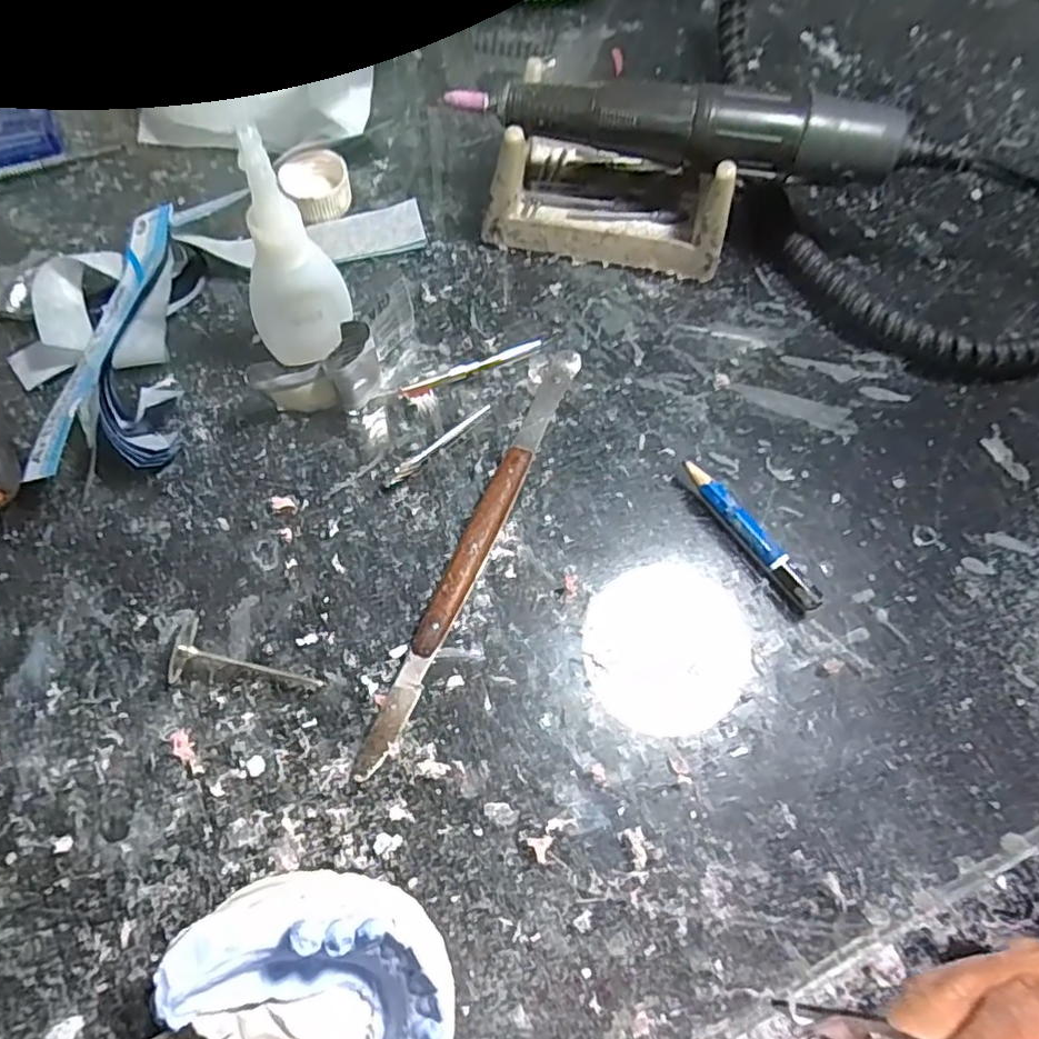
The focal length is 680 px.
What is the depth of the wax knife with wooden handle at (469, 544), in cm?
23.8
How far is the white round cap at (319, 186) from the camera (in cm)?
29.0
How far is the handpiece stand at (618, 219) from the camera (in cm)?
27.8
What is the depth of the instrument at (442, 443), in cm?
25.6
